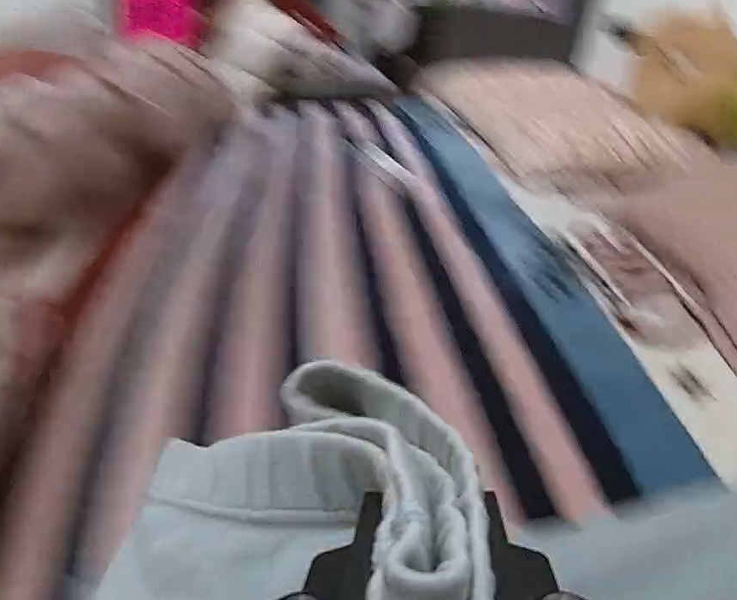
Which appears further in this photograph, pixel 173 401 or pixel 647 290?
pixel 647 290

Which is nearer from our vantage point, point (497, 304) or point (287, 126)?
point (497, 304)

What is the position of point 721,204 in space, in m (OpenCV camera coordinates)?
(0.409, -0.127, 0.511)

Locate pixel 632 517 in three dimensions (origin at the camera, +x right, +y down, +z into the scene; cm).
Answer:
(15.9, 12.9, 26.8)

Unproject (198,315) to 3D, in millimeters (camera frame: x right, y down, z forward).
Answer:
(-152, 11, 451)

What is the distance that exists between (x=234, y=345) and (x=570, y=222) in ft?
1.459

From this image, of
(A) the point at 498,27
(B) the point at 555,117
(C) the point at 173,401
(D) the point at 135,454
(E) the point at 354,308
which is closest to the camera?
(D) the point at 135,454

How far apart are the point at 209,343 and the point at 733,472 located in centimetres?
41.8

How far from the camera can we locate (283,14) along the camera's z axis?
63.82 inches

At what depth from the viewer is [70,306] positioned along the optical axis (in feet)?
1.502

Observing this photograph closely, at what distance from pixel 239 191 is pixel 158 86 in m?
0.210

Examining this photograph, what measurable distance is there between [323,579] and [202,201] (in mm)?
654

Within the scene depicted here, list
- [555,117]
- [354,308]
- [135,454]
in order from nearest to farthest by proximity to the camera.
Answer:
1. [135,454]
2. [354,308]
3. [555,117]

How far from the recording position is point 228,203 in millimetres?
668

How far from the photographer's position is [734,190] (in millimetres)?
527

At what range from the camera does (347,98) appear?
1.704m

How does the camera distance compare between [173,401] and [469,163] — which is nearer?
[173,401]

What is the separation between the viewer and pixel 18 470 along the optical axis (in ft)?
0.943

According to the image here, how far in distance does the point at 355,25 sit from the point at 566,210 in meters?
2.396

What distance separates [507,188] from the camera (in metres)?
0.726

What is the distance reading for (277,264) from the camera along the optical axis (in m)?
0.531

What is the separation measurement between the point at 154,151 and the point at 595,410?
68.5cm

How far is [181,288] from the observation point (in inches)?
19.33
